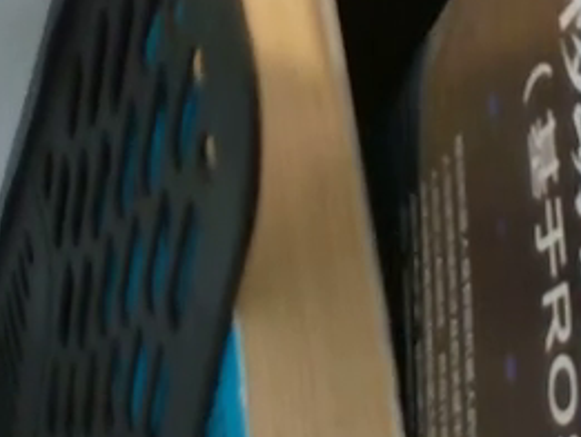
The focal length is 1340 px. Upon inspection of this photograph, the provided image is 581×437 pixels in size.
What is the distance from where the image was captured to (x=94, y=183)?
26.6 cm

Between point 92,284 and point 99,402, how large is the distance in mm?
25

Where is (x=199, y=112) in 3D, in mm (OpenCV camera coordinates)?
(-14, -16, 207)

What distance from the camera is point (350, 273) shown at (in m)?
0.212

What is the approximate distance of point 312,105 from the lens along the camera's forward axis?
21.7cm

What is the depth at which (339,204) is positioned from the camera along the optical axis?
21.5 cm

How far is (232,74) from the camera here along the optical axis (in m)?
0.191

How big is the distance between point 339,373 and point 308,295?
1.3 cm

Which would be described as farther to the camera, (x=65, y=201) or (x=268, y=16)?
(x=65, y=201)

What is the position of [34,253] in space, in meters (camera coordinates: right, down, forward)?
(-0.063, 0.008, 0.327)

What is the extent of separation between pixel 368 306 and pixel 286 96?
0.118 ft

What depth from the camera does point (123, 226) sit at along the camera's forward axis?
248 mm

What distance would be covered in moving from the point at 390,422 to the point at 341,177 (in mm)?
40

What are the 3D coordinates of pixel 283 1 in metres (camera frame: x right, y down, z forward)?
(-0.001, -0.035, 0.221)

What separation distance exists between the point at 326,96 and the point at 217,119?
26 mm

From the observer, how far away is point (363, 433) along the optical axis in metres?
0.206

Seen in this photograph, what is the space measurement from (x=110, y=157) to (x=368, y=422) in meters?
0.083

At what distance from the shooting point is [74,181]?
0.925 ft

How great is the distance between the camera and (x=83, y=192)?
0.916 feet
